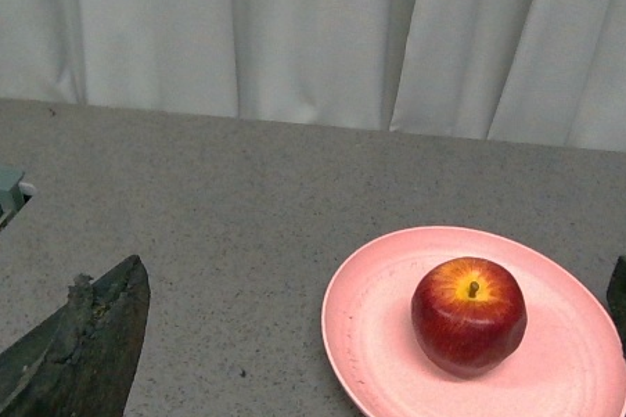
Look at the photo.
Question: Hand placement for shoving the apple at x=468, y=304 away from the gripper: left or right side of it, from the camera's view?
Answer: Left

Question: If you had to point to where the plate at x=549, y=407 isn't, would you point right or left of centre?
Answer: Left

